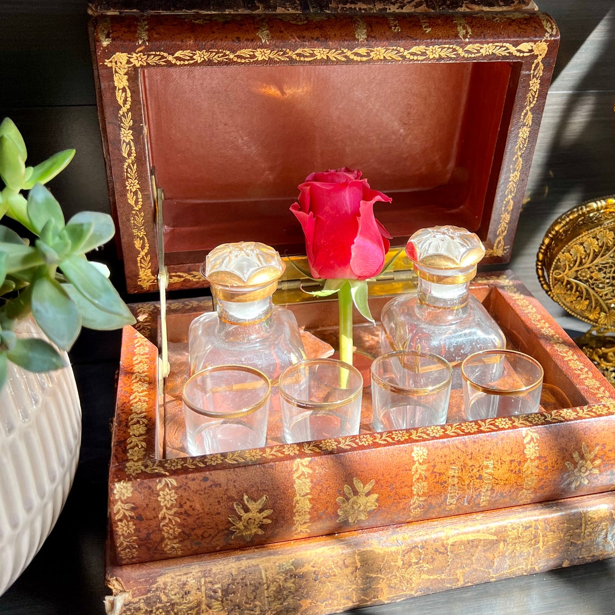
### how wide would u say the shot glass at column 225, row 409 is
Use a full sentence.
The real width of the shot glass at column 225, row 409 is roughly 5 centimetres.

### So how far away from us is the brown leather cover at column 363, row 566 in this picture? Use a full sentence.
From the viewpoint of this photo, the brown leather cover at column 363, row 566 is 56 centimetres away.

### So how far away from us is the glass decanter at column 441, row 301 in this picture? Use a full sentence.
The glass decanter at column 441, row 301 lies at roughly 64 centimetres from the camera.

### What is the Euclidean distance between the open box lid at column 312, row 111 and the shot glass at column 225, row 409? Use a full sentence.
The distance separating the open box lid at column 312, row 111 and the shot glass at column 225, row 409 is roughly 19 centimetres.

